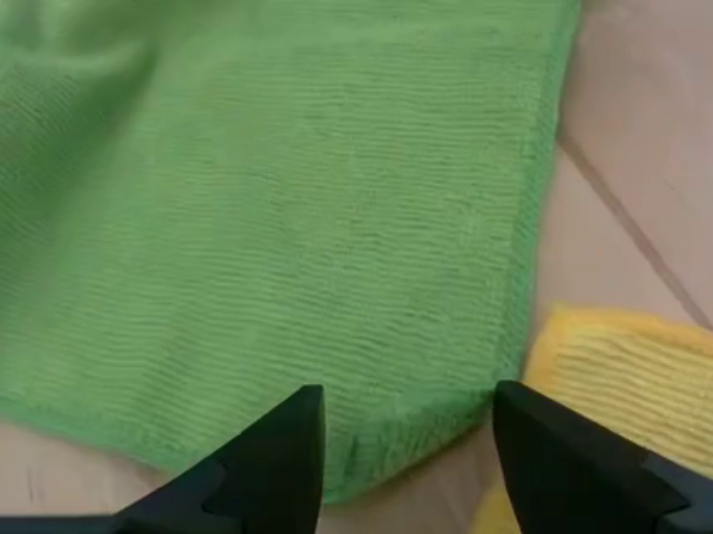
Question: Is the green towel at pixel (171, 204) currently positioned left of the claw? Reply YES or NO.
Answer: YES

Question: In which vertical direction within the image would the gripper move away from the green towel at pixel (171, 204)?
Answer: down

